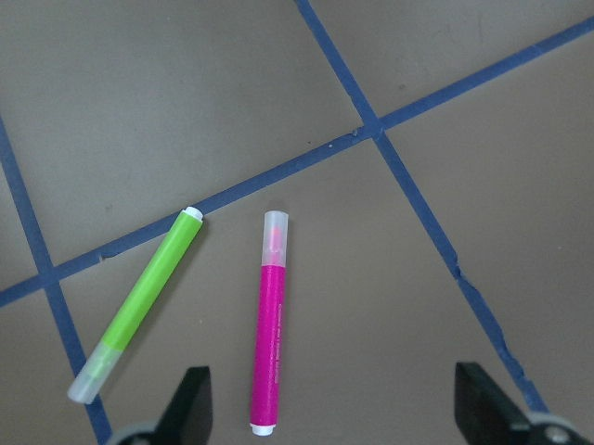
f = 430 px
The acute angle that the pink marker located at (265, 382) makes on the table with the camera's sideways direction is 87 deg.
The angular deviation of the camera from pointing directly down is 13 deg.
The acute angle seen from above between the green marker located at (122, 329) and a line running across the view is 61 deg.
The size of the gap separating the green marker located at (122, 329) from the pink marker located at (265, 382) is 40 mm.
